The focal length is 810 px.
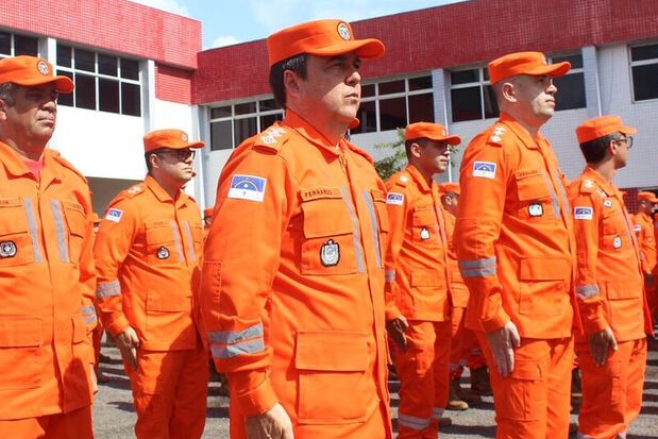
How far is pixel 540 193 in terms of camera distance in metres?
4.64

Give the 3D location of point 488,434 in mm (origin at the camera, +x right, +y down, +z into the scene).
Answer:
(1470, 2000, 7937)

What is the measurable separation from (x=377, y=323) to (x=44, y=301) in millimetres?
1652

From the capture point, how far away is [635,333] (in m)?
5.50

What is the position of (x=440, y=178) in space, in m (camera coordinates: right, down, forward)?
(3.30, -1.27, 24.73)

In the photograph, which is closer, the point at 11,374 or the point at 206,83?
the point at 11,374

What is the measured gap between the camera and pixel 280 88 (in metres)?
3.48

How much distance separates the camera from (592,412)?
534 cm

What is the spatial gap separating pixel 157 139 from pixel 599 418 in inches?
142

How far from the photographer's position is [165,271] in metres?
5.82

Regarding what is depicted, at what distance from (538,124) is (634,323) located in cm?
150

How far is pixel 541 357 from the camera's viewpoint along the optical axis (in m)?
4.35

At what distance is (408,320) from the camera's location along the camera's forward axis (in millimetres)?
6785

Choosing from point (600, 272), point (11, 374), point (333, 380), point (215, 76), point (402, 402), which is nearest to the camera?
point (333, 380)

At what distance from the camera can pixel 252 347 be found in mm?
2761

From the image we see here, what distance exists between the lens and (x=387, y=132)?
25704mm

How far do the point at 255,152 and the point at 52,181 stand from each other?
1.61 metres

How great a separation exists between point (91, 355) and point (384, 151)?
2186 centimetres

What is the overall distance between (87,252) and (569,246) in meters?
2.74

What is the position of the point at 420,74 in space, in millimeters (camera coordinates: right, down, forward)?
(2761, -4428, 24902)

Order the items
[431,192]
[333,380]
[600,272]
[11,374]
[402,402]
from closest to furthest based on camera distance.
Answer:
[333,380]
[11,374]
[600,272]
[402,402]
[431,192]
